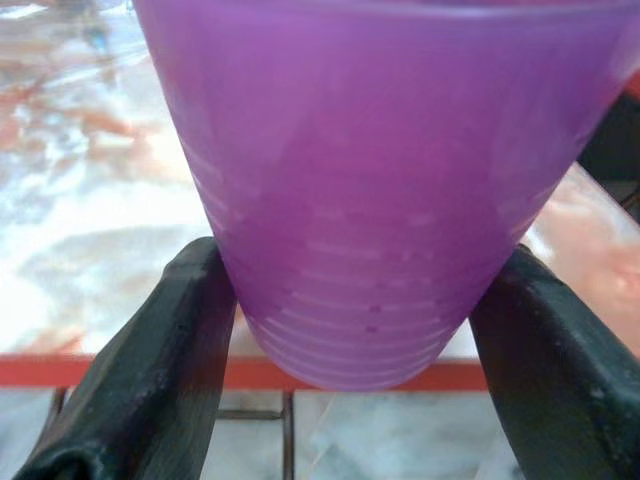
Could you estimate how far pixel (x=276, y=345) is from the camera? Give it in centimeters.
around 8.7 centimeters
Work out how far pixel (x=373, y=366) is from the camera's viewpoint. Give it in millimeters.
around 83 millimeters
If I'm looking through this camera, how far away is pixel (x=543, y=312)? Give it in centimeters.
around 6.6 centimeters
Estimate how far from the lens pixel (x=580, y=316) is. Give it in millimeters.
around 64 millimeters
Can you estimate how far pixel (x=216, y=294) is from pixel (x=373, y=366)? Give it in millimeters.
around 34 millimeters
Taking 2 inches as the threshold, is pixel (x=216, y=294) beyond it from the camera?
yes
